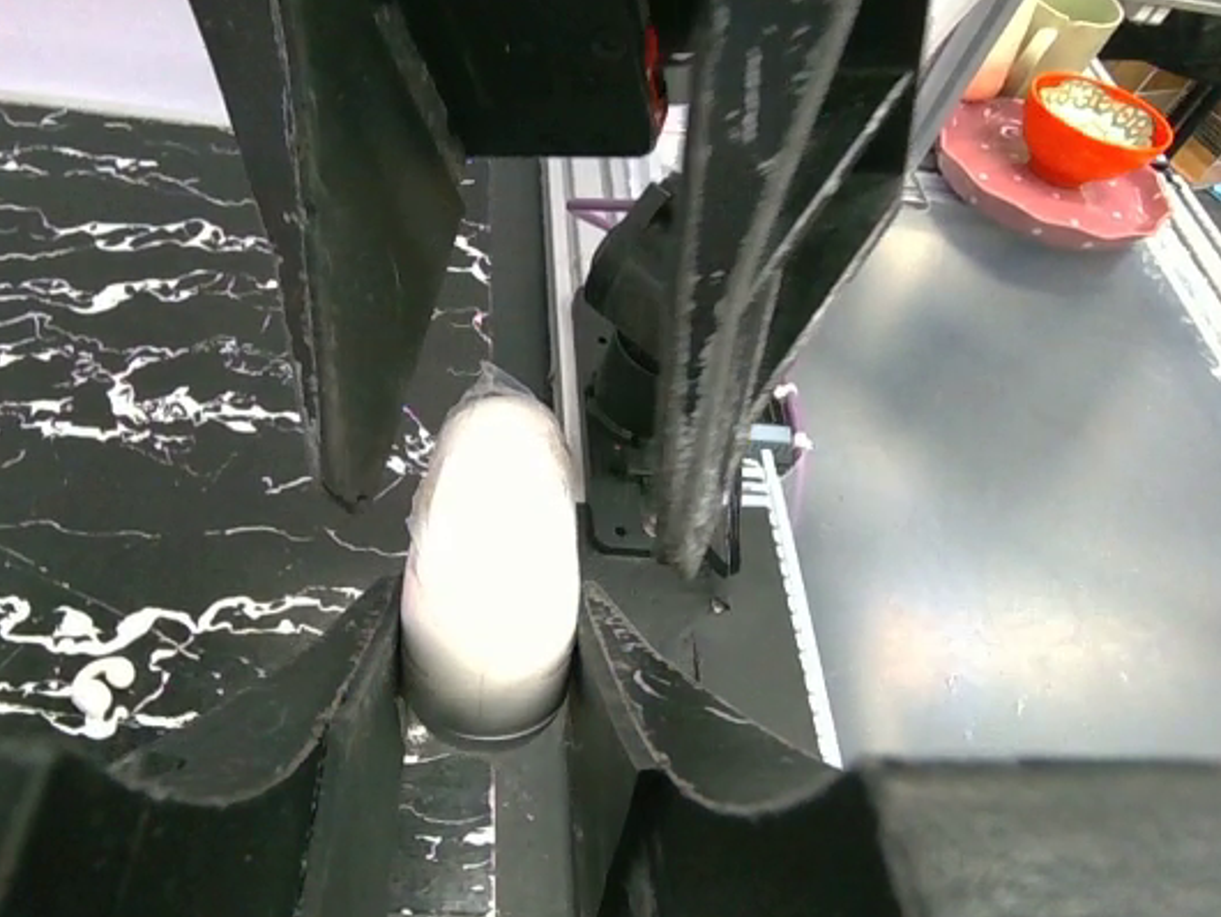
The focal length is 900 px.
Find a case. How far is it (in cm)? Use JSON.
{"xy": [489, 547], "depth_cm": 11.8}
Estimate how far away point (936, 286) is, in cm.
66.9
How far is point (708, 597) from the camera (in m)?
0.480
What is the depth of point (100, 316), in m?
0.531
